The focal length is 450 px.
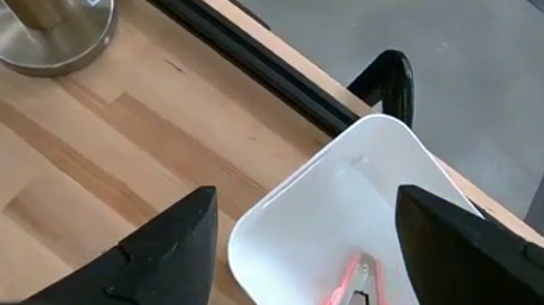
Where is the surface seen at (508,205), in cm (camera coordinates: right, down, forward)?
(70.8, 15.7, 136.0)

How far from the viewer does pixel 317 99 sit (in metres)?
0.34

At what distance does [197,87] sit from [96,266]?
286mm

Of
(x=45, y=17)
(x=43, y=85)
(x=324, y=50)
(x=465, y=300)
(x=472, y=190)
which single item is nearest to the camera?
(x=465, y=300)

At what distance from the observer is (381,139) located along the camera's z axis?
29.9 cm

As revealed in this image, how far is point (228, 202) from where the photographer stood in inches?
12.88

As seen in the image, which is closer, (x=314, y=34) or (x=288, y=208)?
(x=288, y=208)

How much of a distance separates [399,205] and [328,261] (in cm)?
23.2

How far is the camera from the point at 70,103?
0.32 meters

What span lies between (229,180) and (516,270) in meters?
0.27

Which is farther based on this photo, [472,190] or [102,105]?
[472,190]

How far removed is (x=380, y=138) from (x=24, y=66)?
24.7 centimetres

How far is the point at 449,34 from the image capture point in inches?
58.21

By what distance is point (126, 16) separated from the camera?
0.35 m

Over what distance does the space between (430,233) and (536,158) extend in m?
1.56

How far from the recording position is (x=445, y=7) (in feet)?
4.94

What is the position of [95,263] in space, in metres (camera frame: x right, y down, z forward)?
(-0.027, 0.017, 0.069)

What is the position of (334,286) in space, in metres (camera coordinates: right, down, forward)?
(0.043, 0.094, 0.324)

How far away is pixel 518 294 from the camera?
6.4 centimetres

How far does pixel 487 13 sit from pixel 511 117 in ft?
1.26

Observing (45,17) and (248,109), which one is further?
(248,109)

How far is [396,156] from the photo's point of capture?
30.2 centimetres

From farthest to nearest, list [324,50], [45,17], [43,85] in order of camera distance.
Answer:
[324,50] > [43,85] > [45,17]
